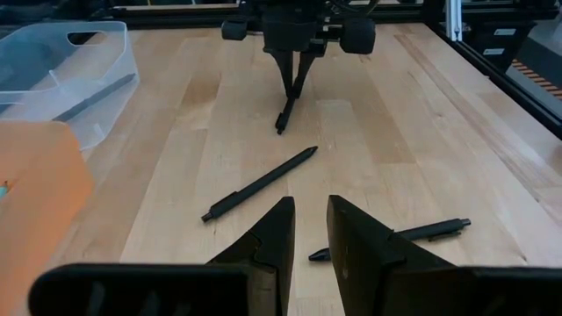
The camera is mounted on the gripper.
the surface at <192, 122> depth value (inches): 13.9
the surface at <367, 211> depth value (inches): 10.0
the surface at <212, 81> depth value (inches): 16.9
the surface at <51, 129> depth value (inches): 10.0
